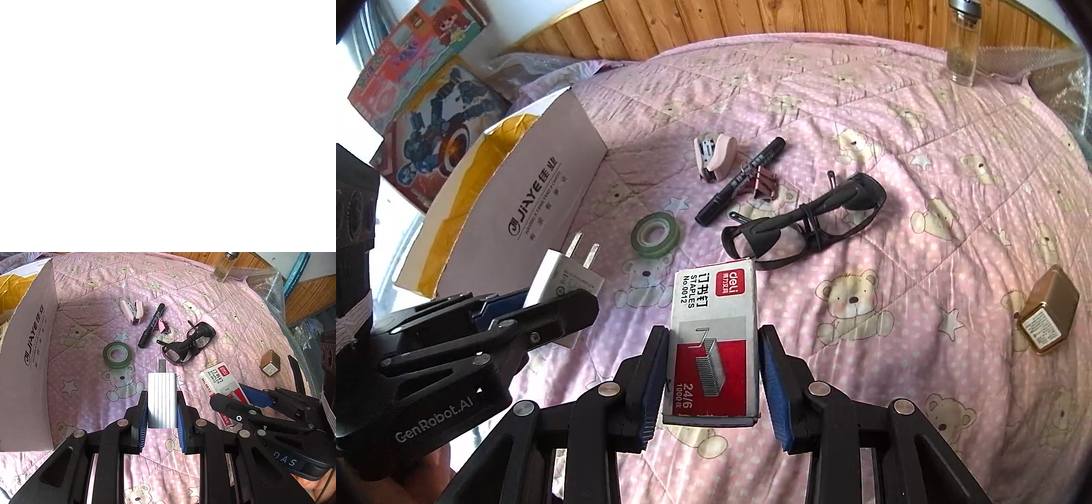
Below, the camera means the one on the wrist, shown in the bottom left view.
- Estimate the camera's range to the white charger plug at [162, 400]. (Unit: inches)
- About 3.9 in
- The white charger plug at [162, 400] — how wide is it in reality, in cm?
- About 2.0 cm
